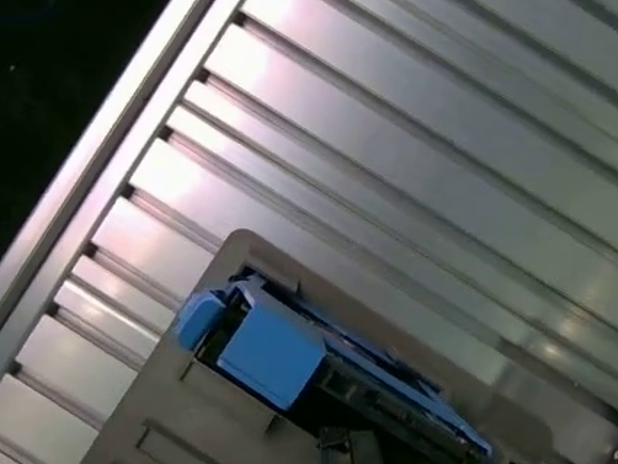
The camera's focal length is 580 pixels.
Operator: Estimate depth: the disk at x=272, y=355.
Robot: 6.7 inches
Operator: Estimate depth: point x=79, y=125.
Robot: 44.9 inches
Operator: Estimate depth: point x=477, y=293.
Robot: 13.1 inches
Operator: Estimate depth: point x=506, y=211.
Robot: 13.1 inches
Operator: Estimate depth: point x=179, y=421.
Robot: 12.6 inches
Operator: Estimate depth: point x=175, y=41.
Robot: 13.1 inches
